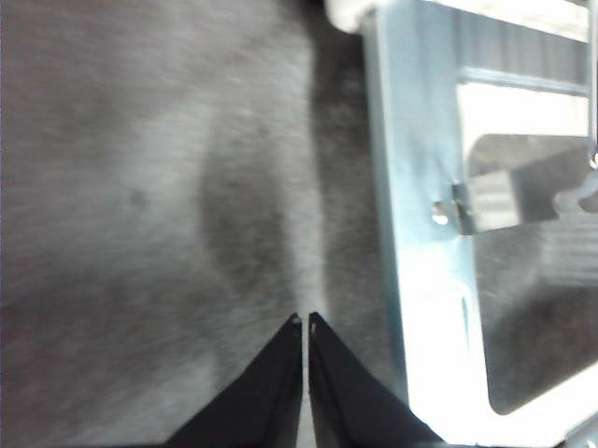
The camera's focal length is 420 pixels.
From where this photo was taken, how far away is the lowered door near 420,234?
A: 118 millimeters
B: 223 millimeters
A
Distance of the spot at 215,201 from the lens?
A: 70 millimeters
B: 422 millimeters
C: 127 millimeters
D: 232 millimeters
C
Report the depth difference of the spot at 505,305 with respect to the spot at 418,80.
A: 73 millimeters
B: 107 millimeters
A
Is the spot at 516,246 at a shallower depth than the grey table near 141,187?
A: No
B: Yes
A
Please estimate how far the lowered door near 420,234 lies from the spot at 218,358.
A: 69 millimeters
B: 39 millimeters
A
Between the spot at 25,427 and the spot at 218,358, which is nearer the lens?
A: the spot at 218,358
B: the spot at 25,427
B
